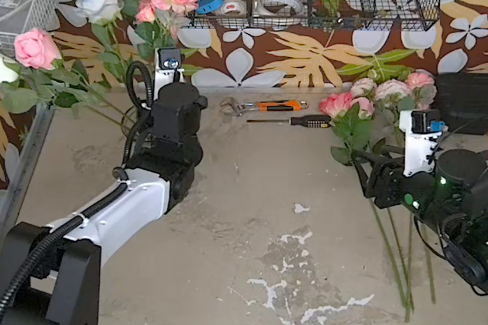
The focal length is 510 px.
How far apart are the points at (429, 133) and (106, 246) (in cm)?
43.2
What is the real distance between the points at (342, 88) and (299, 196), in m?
0.36
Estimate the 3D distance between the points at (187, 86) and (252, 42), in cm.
48.2
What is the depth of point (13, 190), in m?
1.11
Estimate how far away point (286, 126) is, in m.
1.17
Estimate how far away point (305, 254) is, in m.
0.96
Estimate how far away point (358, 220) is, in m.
1.01
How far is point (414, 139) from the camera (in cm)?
70.4
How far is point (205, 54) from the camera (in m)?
1.20
